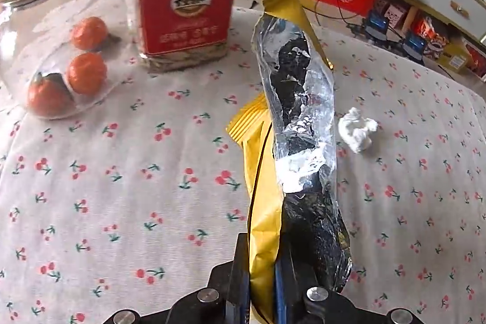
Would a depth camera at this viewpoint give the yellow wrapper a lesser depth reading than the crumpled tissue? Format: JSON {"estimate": "yes"}
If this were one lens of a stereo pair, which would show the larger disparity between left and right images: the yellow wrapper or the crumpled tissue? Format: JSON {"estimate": "the yellow wrapper"}
